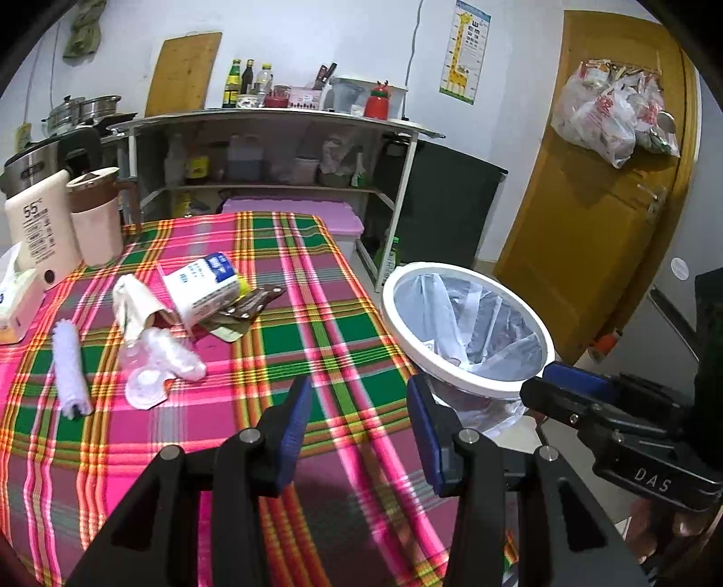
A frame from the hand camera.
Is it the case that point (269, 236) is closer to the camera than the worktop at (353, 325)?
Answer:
nope
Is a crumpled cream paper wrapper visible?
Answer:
yep
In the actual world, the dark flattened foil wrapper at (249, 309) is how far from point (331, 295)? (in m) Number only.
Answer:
0.098
